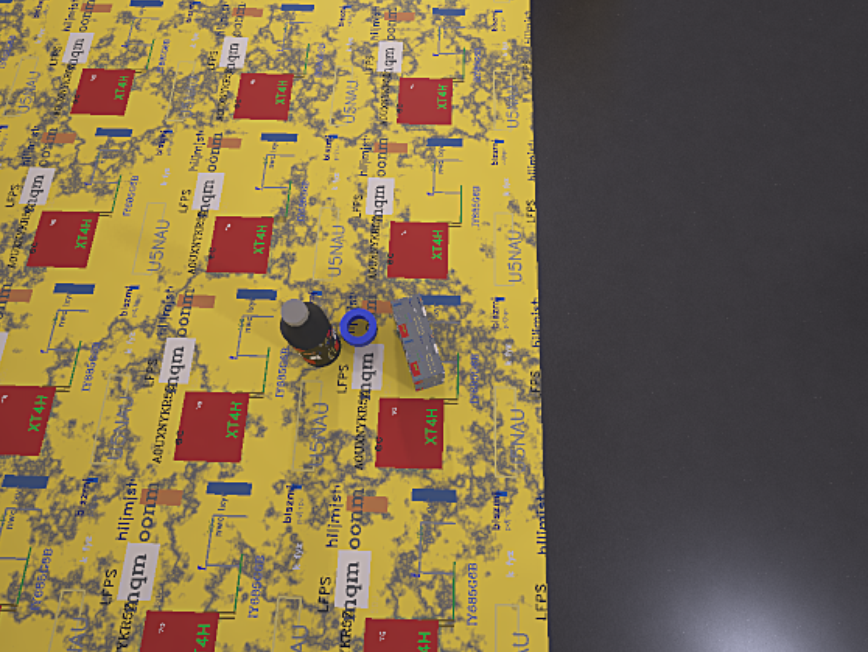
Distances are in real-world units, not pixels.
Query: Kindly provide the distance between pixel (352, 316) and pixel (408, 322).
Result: Approximately 11 centimetres.
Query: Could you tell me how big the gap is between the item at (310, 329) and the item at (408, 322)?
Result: Approximately 8 centimetres.
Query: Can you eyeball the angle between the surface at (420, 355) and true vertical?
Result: Approximately 90°.
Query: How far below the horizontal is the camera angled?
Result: Approximately 74°.
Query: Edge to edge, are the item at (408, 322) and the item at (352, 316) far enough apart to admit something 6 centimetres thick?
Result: No.
